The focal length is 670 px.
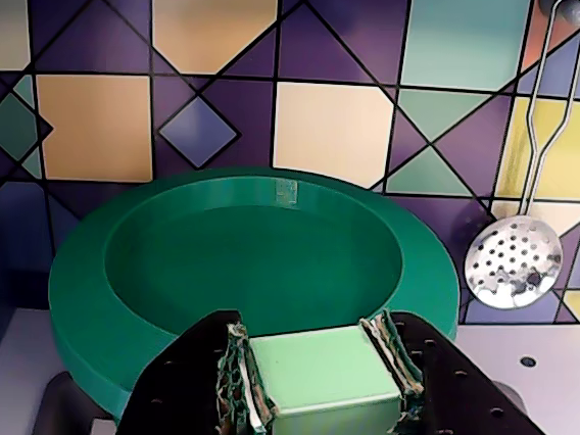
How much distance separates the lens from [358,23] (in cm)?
32.6

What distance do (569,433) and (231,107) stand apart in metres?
0.246

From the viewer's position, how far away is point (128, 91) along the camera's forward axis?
346mm

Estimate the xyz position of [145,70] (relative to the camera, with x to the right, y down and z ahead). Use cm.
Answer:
(-7.4, -7.5, 34.0)

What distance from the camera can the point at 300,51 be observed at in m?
0.333

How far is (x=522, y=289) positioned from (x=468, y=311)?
0.185 ft

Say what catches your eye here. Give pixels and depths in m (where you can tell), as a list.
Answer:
- lid (252, 257)
- skimmer (513, 260): 0.362 m

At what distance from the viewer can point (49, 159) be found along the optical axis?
367mm

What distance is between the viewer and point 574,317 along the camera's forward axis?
0.415m

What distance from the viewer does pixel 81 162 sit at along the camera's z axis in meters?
0.367

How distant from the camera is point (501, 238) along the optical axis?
0.360 meters

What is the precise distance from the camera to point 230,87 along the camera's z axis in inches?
13.52

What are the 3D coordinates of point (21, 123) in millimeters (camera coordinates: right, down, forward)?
(-145, -51, 358)

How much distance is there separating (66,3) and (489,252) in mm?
257

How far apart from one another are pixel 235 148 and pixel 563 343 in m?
0.233
